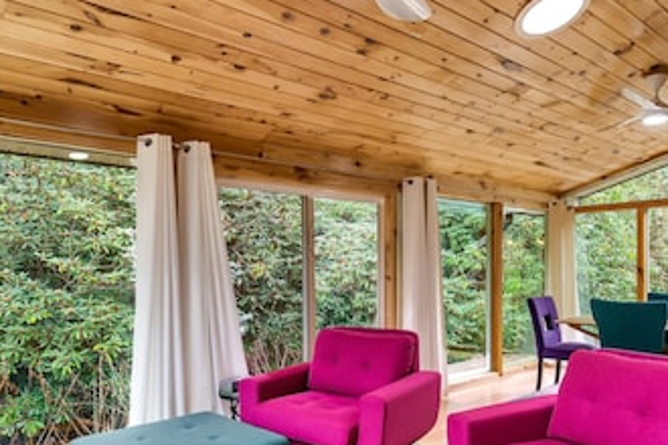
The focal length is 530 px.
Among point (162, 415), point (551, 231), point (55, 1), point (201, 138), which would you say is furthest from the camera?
point (551, 231)

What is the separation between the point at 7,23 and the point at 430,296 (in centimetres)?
353

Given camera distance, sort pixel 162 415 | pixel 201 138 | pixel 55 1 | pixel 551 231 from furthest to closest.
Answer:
pixel 551 231 > pixel 201 138 > pixel 162 415 > pixel 55 1

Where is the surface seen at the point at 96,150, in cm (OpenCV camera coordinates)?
(-136, -39, 315)

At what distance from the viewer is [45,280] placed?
297 centimetres

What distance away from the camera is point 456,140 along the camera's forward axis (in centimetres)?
431

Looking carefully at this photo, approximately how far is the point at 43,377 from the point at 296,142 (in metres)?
2.20

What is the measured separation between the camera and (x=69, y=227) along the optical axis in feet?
10.2

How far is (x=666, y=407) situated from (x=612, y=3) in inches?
79.8

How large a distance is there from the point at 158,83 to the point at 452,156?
8.54ft

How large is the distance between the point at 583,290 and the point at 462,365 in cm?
182

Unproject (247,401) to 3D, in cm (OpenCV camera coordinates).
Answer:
(-49, 103, 296)

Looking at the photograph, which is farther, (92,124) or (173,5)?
(92,124)

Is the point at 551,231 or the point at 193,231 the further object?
the point at 551,231

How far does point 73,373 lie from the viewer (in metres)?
3.04

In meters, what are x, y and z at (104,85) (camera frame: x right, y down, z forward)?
(-1.19, -0.69, 2.89)

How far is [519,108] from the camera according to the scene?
3921 mm

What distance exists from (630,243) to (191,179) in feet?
15.6

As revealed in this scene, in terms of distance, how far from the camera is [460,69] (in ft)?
10.7

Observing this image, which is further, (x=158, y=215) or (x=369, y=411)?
(x=158, y=215)

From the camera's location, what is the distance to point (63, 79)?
9.11 feet

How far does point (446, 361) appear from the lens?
490 centimetres

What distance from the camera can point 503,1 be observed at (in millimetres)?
2665
